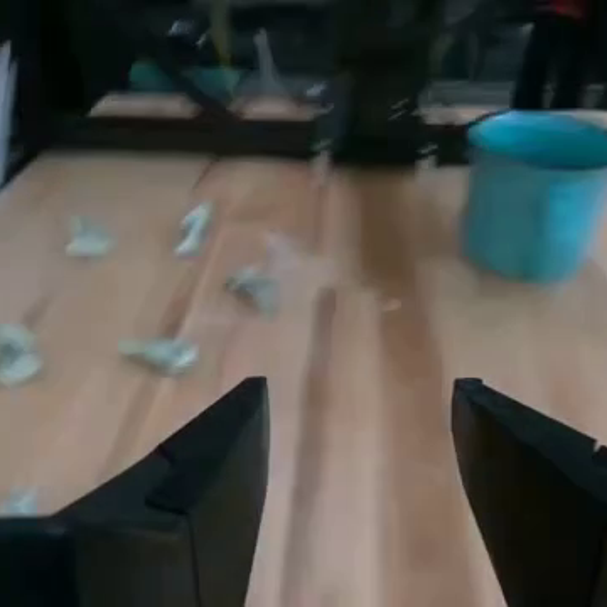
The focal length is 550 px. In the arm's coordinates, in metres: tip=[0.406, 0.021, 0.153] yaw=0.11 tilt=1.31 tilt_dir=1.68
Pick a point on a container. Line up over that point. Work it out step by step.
Container: pixel (545, 176)
Where the gripper would land: below the picture
Offset right in the picture ≈ 0.138 m
Offset up in the picture ≈ 0.260 m
Picture right, in the arm's axes = (cos(yaw), sin(yaw)) = (cos(0.11), sin(0.11)) = (0.994, 0.110)
Picture up, in the arm's axes = (-sin(yaw), cos(yaw)) = (-0.110, 0.994)
Move = offset right × picture right + offset up × picture up = 0.138 × (0.994, 0.110) + 0.260 × (-0.110, 0.994) = (0.109, 0.274) m
Target = tip + move = (0.406, 0.021) + (0.109, 0.274) = (0.515, 0.295) m
Length of the move = √(0.109² + 0.274²) = 0.295 m
Already lined up (within 0.02 m)? 0.295 ≥ 0.02, so no
